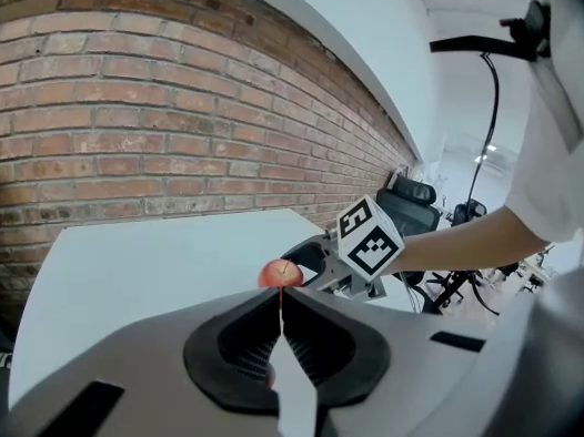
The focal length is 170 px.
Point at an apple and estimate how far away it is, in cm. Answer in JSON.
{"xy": [280, 274], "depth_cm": 25.5}
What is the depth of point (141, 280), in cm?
24.8
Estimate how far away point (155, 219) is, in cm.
42.7
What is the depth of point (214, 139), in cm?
44.7
